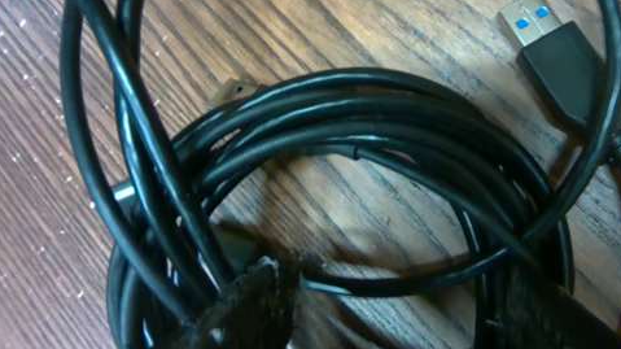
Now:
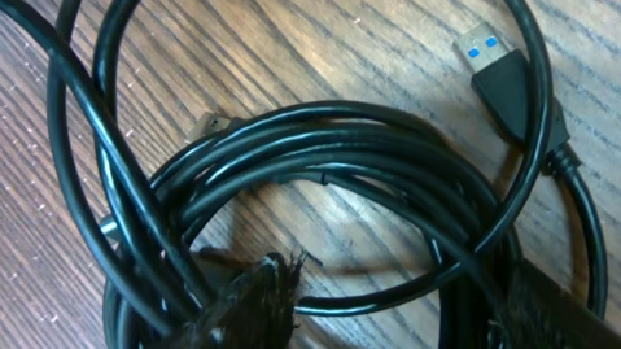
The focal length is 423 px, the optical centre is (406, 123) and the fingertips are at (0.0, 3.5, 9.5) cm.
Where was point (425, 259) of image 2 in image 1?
[469, 241]
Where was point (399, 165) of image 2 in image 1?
[440, 141]
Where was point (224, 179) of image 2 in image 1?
[251, 144]
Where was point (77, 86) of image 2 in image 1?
[98, 25]
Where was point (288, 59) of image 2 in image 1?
[322, 22]
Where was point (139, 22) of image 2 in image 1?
out of view
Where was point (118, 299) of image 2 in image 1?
[125, 268]
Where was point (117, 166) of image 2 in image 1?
[136, 119]
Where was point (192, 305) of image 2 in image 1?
[205, 281]
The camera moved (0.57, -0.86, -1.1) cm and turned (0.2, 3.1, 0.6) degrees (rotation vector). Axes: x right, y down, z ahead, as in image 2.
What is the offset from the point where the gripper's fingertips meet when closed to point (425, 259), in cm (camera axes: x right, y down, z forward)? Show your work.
Match in image 1: (469, 241)
Lens distortion: small
With the camera's turn undone = (469, 241) rotated by (-0.2, -3.1, -0.6) degrees = (447, 241)
Shift in x = 447 - 425 = 22 px
Pixels from centre = 447 - 406 = 41 px
Depth = (focal length * move right - pixels from centre * move ahead) / shift = (423 * 0.57 - 41 * (-1.1)) / 22 = (241.11 - (-45.1)) / 22 = 286.21 / 22 = 13.0 cm
Right of the camera = (x - centre x) * depth / focal length = (425 - 406) * 13.0 / 423 = 0.6 cm
Down from the camera = (y - centre y) * depth / focal length = (259 - 123) * 13.0 / 423 = 4.2 cm
Offset = (right, down, depth) - fingertips = (0.6, 4.2, 13.0) - (0.0, 3.5, 9.5) = (0.6, 0.7, 3.5) cm
Is that point where the fingertips would close? no
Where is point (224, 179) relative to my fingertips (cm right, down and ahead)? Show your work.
Match in image 1: (251, 144)
Lens distortion: small
With the camera's turn undone = (251, 144) rotated by (-0.2, -3.1, -0.6) degrees = (225, 148)
Shift in y = 148 - 179 = -31 px
Pixels from centre = 148 - 123 = 25 px
Depth = (focal length * move down - pixels from centre * move ahead) / shift = (423 * (-0.86) - 25 * (-1.1)) / (-31) = (-363.78 - (-27.5)) / (-31) = -336.28 / (-31) = 10.8 cm
Right of the camera = (x - centre x) * depth / focal length = (224 - 406) * 10.8 / 423 = -4.6 cm
Down from the camera = (y - centre y) * depth / focal length = (179 - 123) * 10.8 / 423 = 1.4 cm
Offset = (right, down, depth) - fingertips = (-4.6, 1.4, 10.8) - (0.0, 3.5, 9.5) = (-4.6, -2.1, 1.3) cm
Is that point where the fingertips would close? no
